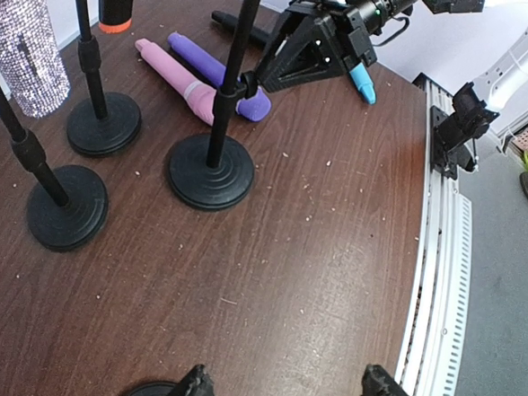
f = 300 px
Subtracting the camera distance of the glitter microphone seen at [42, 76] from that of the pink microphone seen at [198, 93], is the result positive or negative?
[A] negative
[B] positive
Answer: B
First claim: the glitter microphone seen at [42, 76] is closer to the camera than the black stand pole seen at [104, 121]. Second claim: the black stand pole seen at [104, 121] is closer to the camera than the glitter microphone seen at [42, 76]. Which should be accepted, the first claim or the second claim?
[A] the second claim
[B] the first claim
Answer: B
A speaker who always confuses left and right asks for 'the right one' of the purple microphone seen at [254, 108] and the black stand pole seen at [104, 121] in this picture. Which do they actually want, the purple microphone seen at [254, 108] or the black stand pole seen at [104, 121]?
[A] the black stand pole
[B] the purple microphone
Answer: A
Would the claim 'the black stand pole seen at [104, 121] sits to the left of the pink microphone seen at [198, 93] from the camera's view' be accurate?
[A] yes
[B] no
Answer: A
